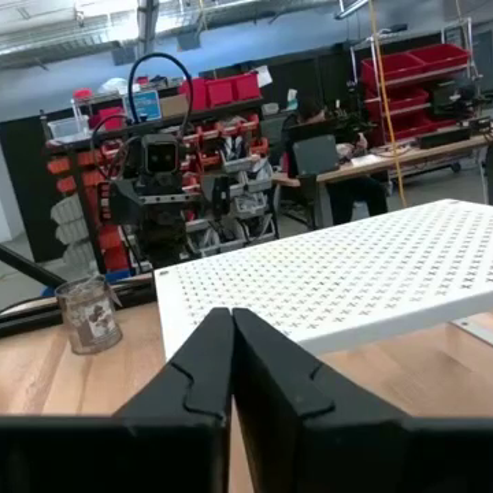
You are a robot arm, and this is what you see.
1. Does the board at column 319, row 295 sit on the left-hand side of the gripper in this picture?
No
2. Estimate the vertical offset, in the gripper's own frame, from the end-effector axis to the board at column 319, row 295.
Down: 3.1 inches.
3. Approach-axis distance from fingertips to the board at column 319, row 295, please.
About 6.8 inches.
